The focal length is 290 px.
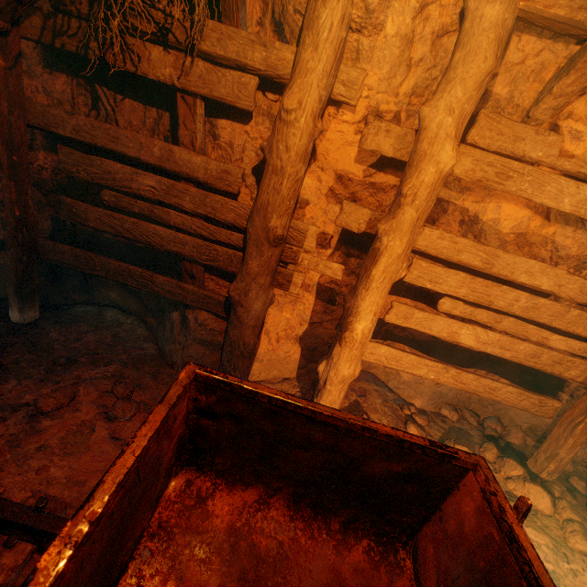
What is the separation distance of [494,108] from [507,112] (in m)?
0.11

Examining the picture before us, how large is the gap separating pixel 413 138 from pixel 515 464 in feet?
12.2

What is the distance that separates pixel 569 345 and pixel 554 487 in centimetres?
161

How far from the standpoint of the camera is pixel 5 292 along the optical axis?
3.75 m

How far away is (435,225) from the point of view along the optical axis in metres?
3.18

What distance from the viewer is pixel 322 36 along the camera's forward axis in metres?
2.07

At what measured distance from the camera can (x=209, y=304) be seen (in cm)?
327

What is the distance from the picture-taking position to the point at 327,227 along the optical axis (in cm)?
326

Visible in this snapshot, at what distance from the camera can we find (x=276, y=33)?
8.33ft

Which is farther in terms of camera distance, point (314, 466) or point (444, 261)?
point (444, 261)

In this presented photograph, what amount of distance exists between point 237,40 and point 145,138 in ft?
3.76

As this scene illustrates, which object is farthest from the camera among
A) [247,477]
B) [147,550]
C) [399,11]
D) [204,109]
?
[204,109]

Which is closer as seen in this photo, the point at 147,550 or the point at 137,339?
the point at 147,550

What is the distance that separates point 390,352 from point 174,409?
2.60m

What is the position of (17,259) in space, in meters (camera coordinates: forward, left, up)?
(3.11, 2.92, 0.36)

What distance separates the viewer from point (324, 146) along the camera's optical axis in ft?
9.17

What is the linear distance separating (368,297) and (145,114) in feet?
9.74

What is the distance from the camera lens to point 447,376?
10.8 feet

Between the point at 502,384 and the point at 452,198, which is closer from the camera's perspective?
the point at 452,198

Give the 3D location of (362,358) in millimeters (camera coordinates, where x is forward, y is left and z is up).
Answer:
(3346, -789, -737)

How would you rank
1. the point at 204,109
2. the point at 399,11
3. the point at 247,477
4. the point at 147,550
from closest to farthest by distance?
the point at 147,550 → the point at 247,477 → the point at 399,11 → the point at 204,109

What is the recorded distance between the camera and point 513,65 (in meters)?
2.32

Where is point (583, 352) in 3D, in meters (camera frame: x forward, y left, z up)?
(3.04, -3.01, -0.61)
